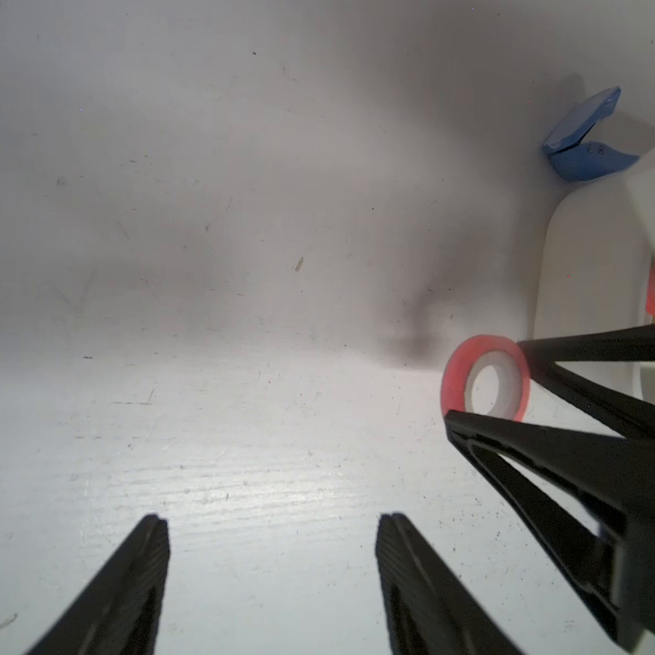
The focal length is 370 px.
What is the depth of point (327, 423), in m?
0.204
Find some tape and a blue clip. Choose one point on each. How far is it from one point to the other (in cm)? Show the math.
Tape: pixel (483, 351), depth ≈ 17.3 cm
Blue clip: pixel (582, 162), depth ≈ 23.5 cm
Difference in the image plane ≈ 14.6 cm
Depth difference = 23.5 - 17.3 = 6.2 cm
Total distance = sqrt(difference in the image plane^2 + depth difference^2) = sqrt(14.6^2 + 6.2^2) = 15.9 cm
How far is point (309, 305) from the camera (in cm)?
19.8
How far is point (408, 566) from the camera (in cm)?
7.7
